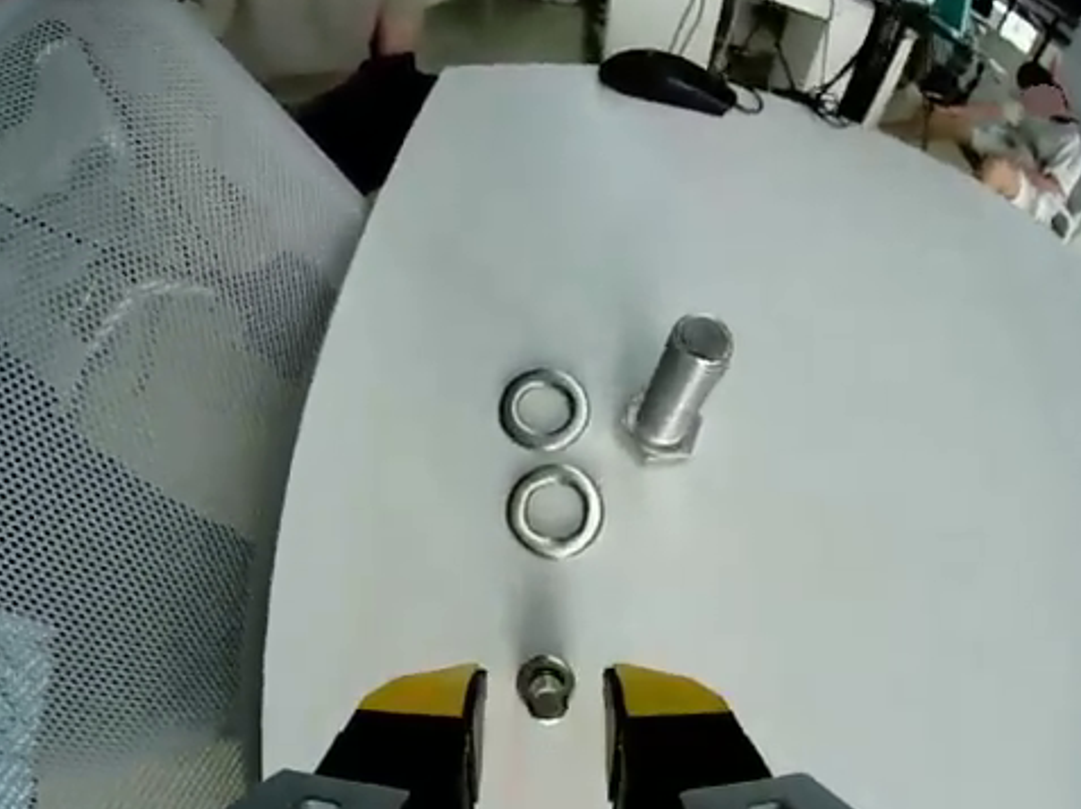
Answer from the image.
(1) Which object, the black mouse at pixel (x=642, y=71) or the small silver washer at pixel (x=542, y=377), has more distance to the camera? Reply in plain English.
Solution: The black mouse, I'd say.
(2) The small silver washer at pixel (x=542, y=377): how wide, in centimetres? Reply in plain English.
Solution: Somewhere near 3.5 centimetres.
